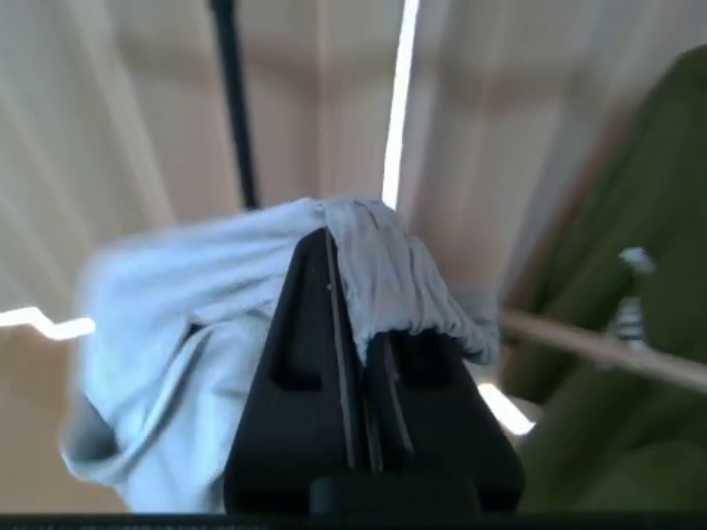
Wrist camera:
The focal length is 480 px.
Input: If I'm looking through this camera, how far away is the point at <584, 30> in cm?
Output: 58.5 cm.
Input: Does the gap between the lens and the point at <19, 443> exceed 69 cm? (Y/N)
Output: Y.
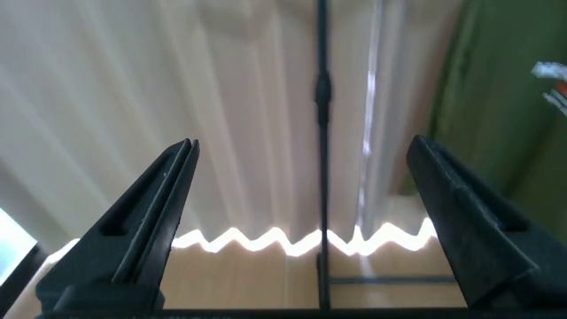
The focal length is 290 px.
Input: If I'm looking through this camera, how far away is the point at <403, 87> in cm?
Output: 74.9 cm.
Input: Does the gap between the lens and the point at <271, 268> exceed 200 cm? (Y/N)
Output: N.
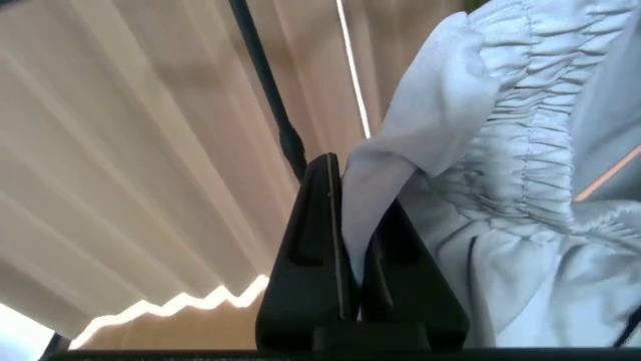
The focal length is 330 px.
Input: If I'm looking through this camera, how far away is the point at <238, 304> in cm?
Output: 127.9 cm.
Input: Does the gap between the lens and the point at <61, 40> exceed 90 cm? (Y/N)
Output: N.
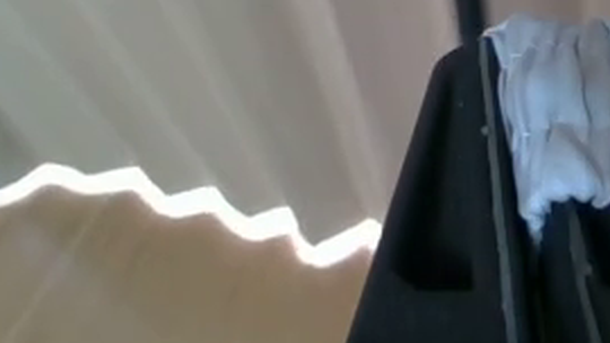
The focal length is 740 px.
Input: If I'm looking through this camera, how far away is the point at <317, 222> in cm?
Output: 136.4 cm.
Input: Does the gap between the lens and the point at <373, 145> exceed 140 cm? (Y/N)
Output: N.
